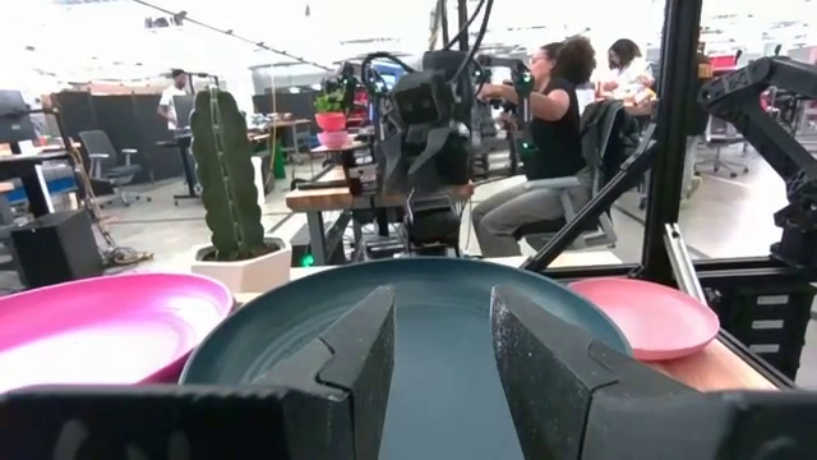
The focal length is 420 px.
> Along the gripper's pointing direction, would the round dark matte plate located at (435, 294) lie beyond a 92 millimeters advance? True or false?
true
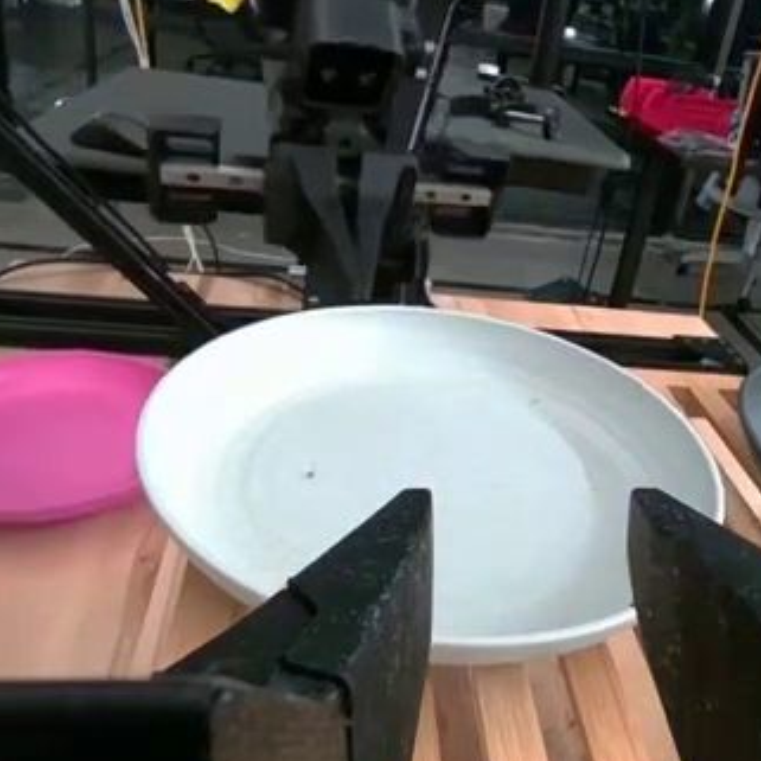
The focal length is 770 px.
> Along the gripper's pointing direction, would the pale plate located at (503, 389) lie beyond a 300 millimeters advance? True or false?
false
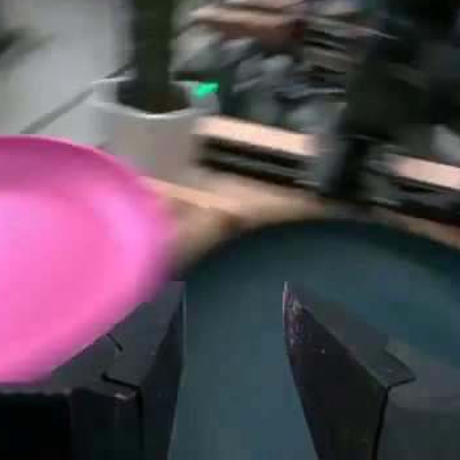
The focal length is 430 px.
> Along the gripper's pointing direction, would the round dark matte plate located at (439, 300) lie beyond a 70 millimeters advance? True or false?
true
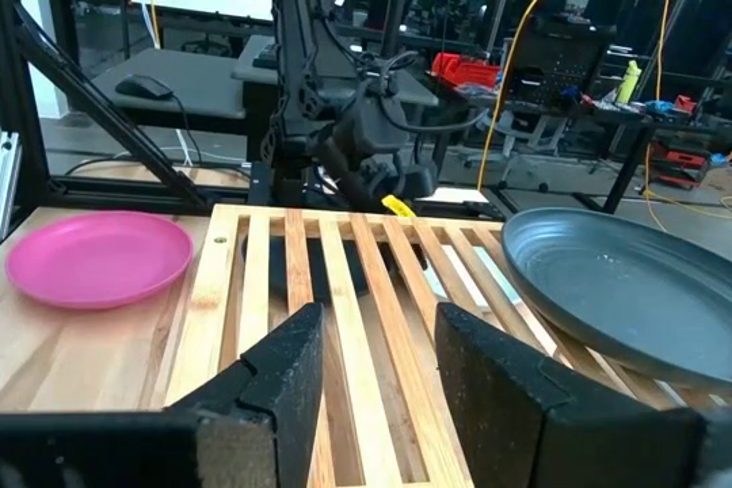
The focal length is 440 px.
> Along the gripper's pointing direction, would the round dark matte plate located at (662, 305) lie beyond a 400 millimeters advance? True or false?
false
